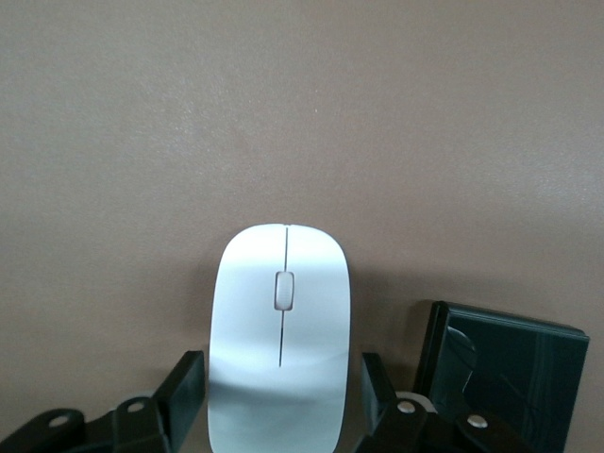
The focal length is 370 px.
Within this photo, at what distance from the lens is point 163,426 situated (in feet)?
0.380

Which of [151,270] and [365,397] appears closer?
[365,397]

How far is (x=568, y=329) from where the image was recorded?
0.173 meters

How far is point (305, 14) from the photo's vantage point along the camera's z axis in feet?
0.546

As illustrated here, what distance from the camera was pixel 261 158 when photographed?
0.169 m

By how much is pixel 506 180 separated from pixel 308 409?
0.142 meters

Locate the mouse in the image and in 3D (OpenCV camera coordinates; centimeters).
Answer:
(281, 330), at (-1.0, 4.1, 15.0)

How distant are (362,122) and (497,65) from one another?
7.2 centimetres

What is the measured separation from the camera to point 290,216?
0.172 m

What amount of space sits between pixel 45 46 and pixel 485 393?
251 mm

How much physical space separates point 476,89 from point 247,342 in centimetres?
15.7

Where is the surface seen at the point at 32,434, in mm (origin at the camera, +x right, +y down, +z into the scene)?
(-75, 56, 100)

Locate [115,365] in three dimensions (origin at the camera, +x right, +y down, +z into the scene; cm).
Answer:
(-8.8, 6.3, 16.9)

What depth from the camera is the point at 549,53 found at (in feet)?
0.580

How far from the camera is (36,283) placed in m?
0.164

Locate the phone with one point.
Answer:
(511,373)

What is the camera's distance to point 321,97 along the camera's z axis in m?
0.169

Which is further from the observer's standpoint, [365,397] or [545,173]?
[545,173]
